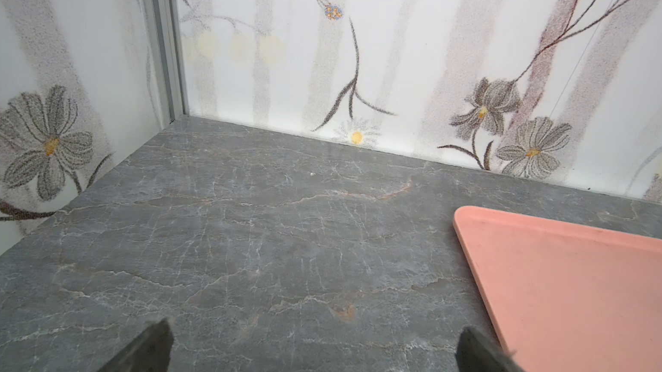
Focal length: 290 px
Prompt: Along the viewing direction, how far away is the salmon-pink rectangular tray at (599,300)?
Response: 26.5 centimetres.

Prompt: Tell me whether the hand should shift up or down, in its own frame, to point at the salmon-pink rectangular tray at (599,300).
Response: Down.

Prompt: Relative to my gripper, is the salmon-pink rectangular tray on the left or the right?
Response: Right.

